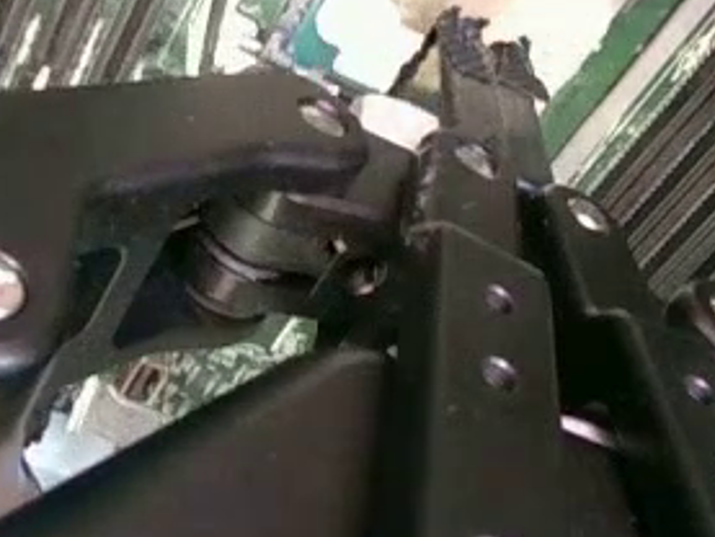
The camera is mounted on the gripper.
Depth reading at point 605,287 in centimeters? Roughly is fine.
Around 11 cm.
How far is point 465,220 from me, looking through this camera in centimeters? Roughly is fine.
Around 11 cm.
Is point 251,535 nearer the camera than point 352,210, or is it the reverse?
Point 251,535.
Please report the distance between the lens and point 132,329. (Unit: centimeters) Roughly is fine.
Around 10 cm.
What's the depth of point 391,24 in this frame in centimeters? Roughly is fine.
Around 17 cm.
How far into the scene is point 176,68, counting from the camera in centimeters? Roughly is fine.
Around 18 cm.
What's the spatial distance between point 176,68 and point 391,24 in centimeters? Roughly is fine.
Around 4 cm.
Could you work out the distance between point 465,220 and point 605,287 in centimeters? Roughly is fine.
Around 2 cm.
